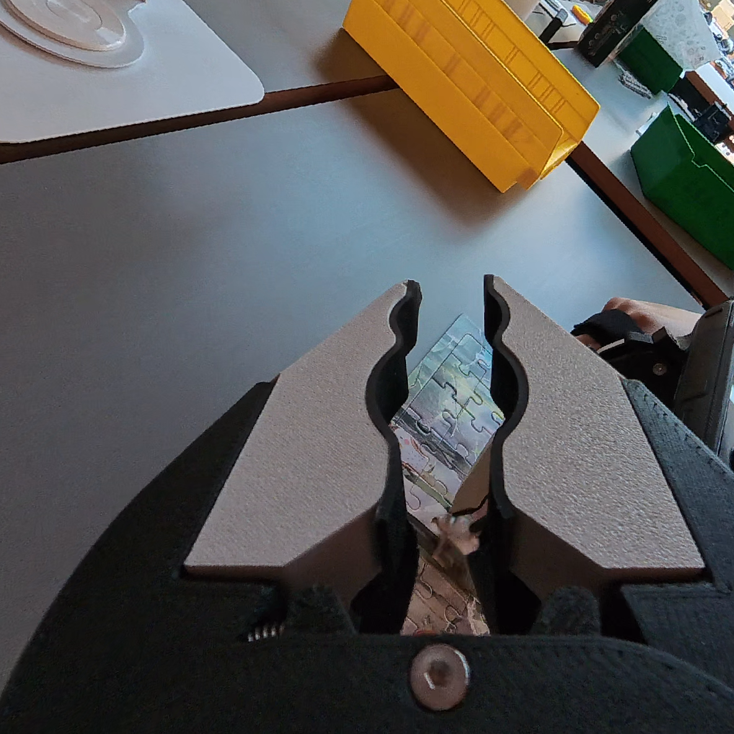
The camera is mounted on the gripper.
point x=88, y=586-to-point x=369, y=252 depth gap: 12 inches
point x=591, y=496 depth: 3 inches
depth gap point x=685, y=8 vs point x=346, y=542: 44 inches
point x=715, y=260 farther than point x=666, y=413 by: 30 inches
